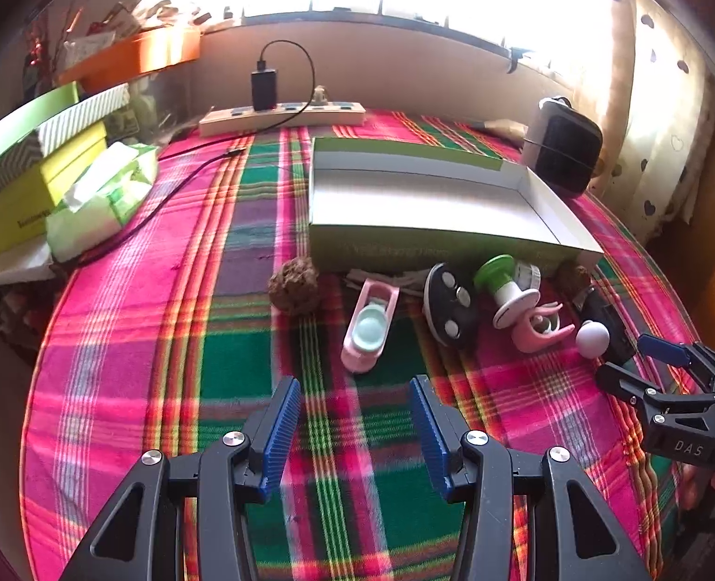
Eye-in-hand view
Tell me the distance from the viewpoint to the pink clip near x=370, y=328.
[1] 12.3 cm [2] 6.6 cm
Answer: [1]
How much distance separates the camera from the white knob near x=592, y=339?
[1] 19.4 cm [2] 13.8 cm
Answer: [2]
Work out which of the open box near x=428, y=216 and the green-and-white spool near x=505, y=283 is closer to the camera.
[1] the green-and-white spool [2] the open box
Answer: [1]
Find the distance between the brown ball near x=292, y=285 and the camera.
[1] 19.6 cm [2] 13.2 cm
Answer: [2]
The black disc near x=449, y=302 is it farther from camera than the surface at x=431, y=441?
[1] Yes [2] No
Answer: [1]
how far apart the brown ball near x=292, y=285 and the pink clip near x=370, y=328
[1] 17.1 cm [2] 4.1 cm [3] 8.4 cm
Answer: [2]
